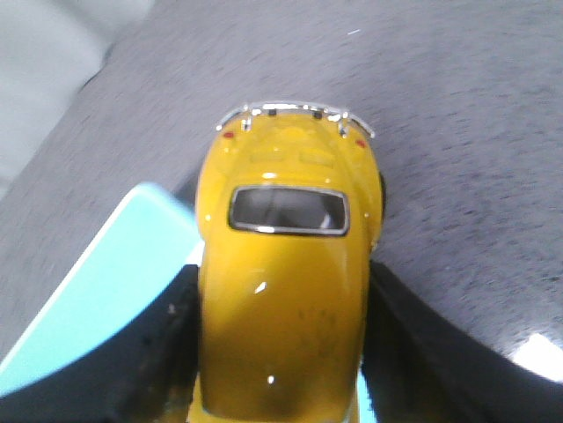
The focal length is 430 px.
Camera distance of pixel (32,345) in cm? ~26.7 centimeters
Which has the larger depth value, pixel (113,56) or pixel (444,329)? pixel (113,56)
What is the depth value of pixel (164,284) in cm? ~34.5 centimeters
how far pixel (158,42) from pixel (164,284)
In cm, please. ~22.9 centimeters
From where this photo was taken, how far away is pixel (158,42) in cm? ~41.7 centimeters
